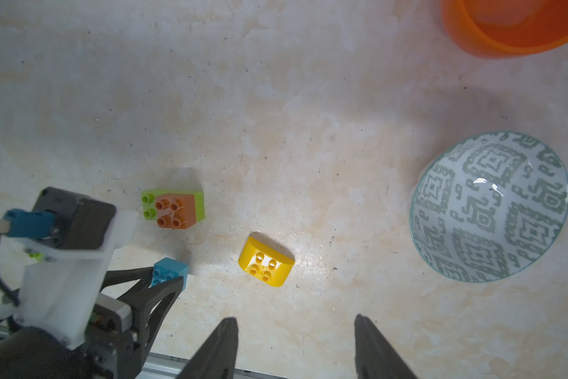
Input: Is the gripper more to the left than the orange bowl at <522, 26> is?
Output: yes
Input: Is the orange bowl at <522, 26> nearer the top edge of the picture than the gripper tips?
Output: yes
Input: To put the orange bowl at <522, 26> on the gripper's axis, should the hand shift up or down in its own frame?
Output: up
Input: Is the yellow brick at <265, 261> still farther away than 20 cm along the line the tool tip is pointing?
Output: no
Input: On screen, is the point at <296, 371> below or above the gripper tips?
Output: below
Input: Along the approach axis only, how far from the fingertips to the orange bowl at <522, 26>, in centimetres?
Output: 15.8
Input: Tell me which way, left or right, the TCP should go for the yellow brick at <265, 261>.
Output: left
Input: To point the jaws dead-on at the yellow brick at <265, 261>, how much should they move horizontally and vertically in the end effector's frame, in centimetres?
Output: left 3.7, then down 7.9
